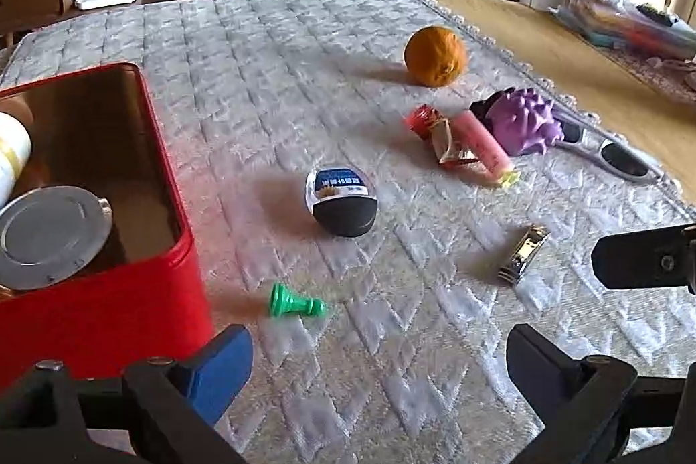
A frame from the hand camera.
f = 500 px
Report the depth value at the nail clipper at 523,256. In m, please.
0.272 meters.
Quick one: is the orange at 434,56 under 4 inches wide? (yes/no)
Yes.
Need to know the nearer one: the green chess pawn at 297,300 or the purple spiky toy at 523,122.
The green chess pawn.
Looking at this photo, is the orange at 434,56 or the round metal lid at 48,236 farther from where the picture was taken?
The orange.
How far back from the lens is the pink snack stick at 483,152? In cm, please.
32.6 centimeters.
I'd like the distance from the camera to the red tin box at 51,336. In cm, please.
15.1 centimeters.
